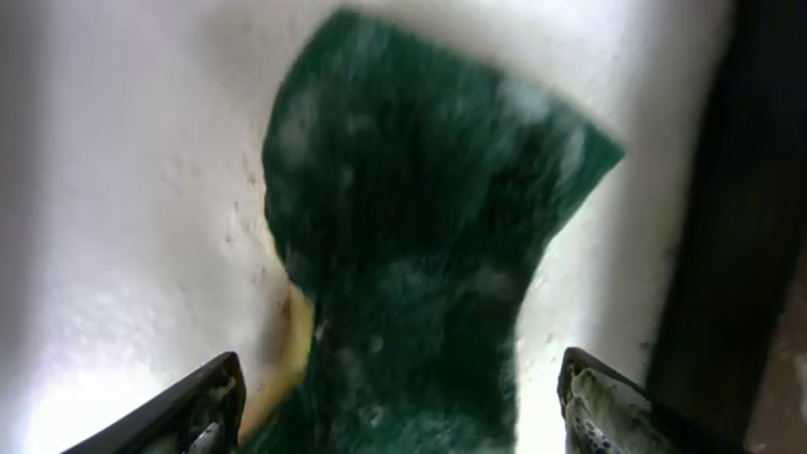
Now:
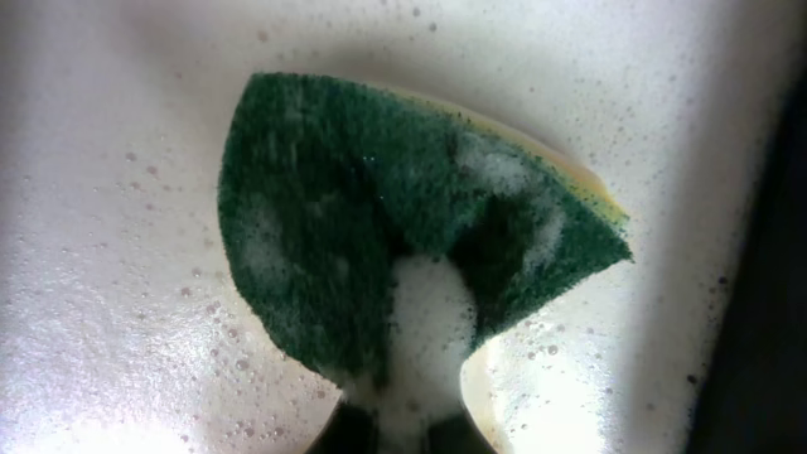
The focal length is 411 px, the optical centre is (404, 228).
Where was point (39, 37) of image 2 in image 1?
[62, 66]
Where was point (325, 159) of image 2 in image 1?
moved
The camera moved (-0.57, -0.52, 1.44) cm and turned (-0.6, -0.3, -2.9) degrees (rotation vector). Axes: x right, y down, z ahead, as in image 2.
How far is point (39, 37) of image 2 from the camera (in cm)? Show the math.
Same point in image 1: (62, 66)
Lens distortion: small
With the camera's turn undone = (62, 66) rotated by (0.6, 0.3, 2.9) degrees = (73, 45)
Disparity in x = 73 - 39 = 34 px
Pixels from centre = 73 - 404 = -331 px
Depth = (focal length * move right - pixels from centre * move ahead) / disparity = (411 * (-0.57) - (-331) * 1.44) / 34 = (-234.27 - (-476.64)) / 34 = 242.37 / 34 = 7.1 cm
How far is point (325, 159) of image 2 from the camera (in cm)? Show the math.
Same point in image 1: it moved, so can't triangulate
Estimated depth: about 8.4 cm
